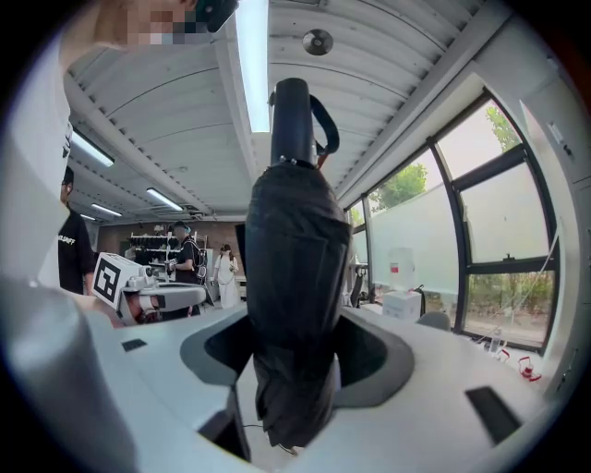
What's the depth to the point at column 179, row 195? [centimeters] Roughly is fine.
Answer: 283 centimeters
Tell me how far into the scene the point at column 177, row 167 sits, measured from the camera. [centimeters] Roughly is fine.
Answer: 208 centimeters
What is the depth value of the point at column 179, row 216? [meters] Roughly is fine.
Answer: 3.91 meters
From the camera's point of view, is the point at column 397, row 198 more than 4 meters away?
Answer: No
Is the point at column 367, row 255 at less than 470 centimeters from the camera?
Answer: Yes
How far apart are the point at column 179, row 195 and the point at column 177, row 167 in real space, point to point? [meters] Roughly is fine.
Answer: 1.02 meters
